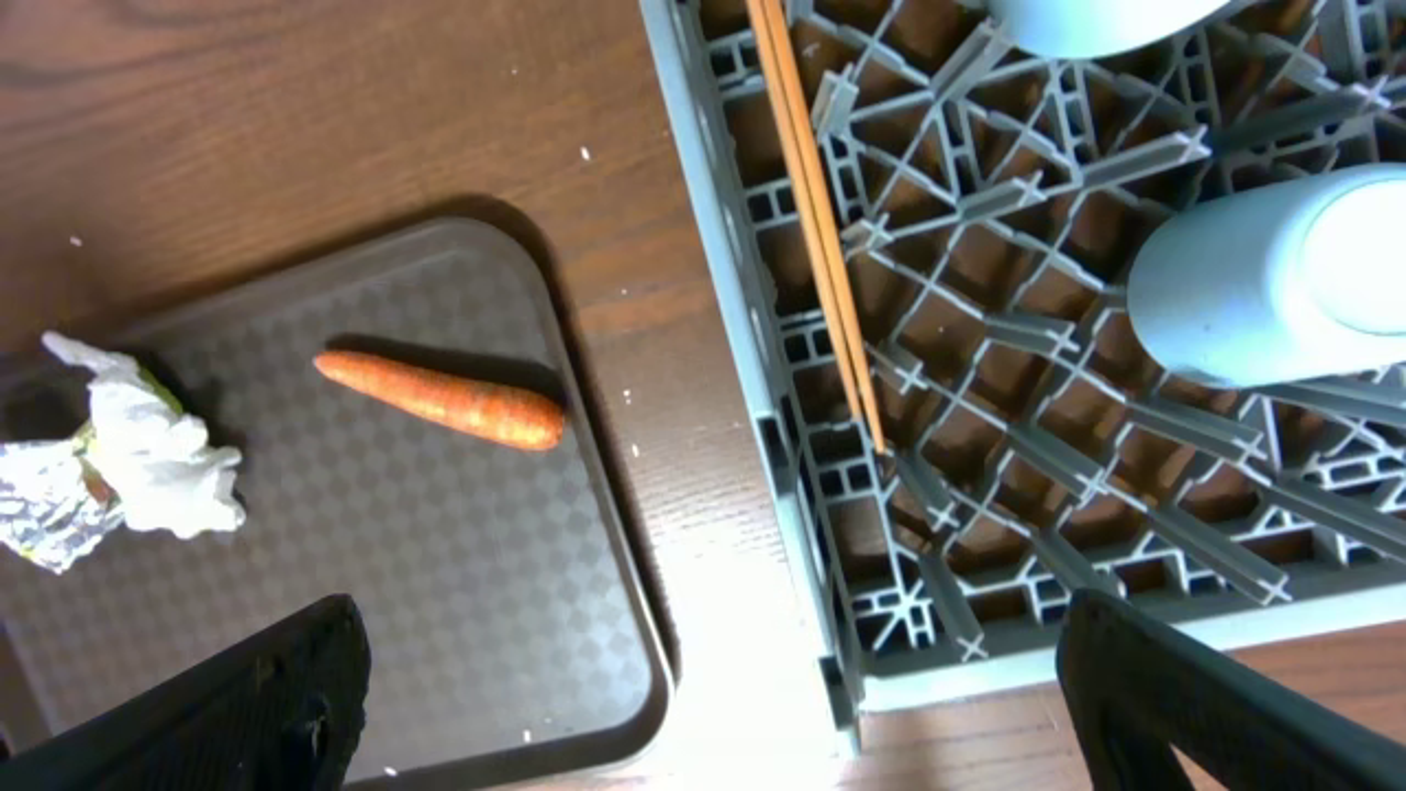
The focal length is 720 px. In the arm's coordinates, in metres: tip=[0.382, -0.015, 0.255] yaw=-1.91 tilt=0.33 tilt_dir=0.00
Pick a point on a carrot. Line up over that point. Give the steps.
Carrot: pixel (499, 414)
Spot straight below the gripper: (749, 435)
Gap right in the picture: about -0.125 m
Gap up in the picture: about -0.007 m (measured in the arm's xy plane; from this camera angle, the point appears above the landing spot)
Picture right, in the arm's axes = (cos(yaw), sin(yaw)) = (cos(-1.91), sin(-1.91)) = (-0.333, -0.943)
Picture up, in the arm's axes = (-sin(yaw), cos(yaw)) = (0.943, -0.333)
Move = gap right * picture right + gap up * picture up = -0.125 * (-0.333, -0.943) + (-0.007) * (0.943, -0.333) = (0.035, 0.120) m
New position = tip + move = (0.382, -0.015) + (0.035, 0.120) = (0.417, 0.105) m
Length of the move = sqrt(0.035^2 + 0.120^2) = 0.125 m
Lined up before the move (within 0.02 m)? 0.125 >= 0.02, so no
